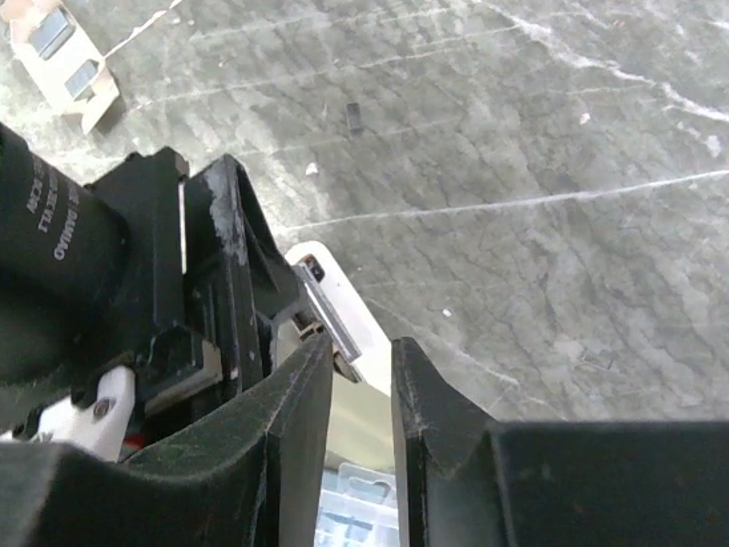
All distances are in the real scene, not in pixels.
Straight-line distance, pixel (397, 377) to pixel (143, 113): 26.5cm.
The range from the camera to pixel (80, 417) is 13.8cm.
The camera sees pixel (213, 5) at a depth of 30.4cm.
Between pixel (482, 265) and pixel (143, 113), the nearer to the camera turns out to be pixel (482, 265).
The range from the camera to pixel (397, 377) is 11.4cm.
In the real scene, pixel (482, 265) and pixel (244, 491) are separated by 22.2cm, point to point.
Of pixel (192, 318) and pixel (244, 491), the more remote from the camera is pixel (192, 318).
